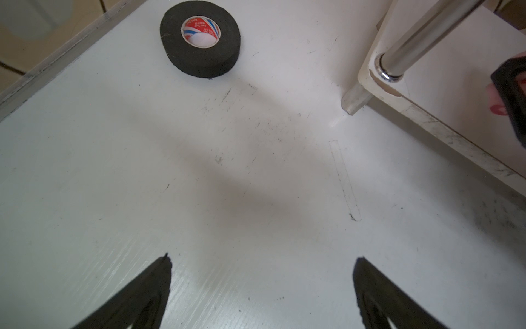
Sideways, where's the black tape roll located at (199, 39) compared to the fingertips? No need to be exact.
left: 8 centimetres
Estimate how much forward motion is left before the fingertips draw level with the black tape roll located at (199, 39). No need to be exact.
about 21 centimetres
